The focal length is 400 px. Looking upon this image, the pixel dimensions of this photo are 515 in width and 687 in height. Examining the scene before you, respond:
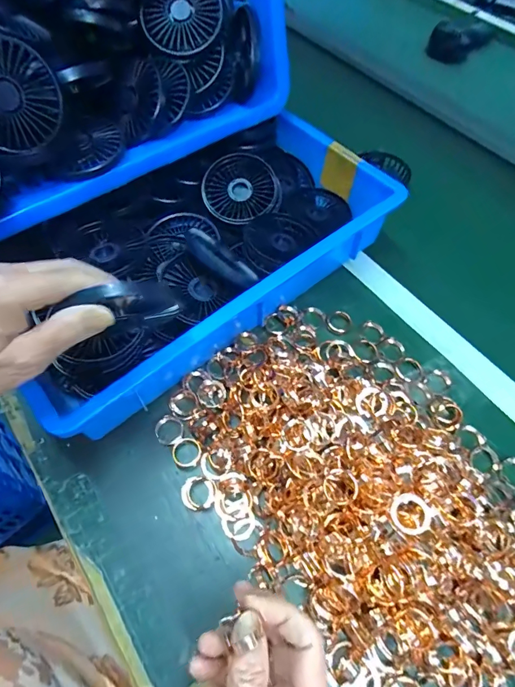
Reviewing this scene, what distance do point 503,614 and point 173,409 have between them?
316 mm

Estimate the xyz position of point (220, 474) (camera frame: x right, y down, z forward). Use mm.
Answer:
(-34, 119, 362)

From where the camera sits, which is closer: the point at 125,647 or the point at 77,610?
the point at 125,647

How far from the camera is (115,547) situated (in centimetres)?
33.6

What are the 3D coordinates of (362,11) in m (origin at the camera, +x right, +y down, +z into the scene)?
(0.229, -0.725, 0.871)

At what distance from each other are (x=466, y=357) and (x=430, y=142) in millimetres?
579

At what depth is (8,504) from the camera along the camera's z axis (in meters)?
0.75

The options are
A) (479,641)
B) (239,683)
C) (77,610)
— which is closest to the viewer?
(239,683)

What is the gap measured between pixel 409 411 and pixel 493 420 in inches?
3.60

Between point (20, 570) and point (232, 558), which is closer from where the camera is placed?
point (232, 558)

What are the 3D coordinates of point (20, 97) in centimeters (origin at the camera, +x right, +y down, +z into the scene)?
(-20.8, -21.5, 34.8)

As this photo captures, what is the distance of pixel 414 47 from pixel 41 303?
0.97 metres

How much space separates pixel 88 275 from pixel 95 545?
0.23 meters

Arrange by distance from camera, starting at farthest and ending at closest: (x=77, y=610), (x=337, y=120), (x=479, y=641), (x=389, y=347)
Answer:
(x=337, y=120) → (x=389, y=347) → (x=77, y=610) → (x=479, y=641)

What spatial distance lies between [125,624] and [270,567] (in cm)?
12.0

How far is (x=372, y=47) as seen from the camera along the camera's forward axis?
82.6 cm

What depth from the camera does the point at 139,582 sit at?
324 mm

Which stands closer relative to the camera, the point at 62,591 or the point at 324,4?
the point at 62,591

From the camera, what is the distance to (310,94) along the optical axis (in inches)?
26.81

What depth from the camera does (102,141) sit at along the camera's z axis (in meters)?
0.41

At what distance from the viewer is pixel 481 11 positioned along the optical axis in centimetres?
94.6

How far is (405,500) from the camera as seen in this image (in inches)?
12.35

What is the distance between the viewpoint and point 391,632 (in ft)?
0.97
